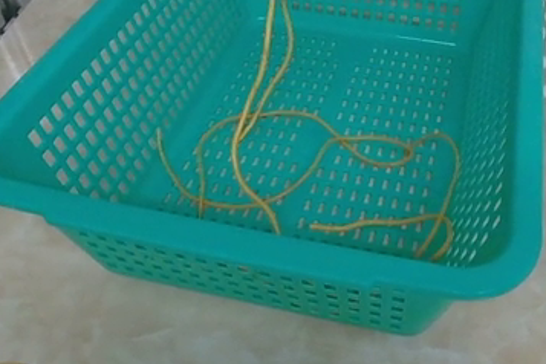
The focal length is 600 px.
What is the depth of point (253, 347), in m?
0.32
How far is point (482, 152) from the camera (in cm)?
34.2
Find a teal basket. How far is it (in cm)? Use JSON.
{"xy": [243, 248], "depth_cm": 23.6}
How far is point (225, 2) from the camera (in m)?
0.49
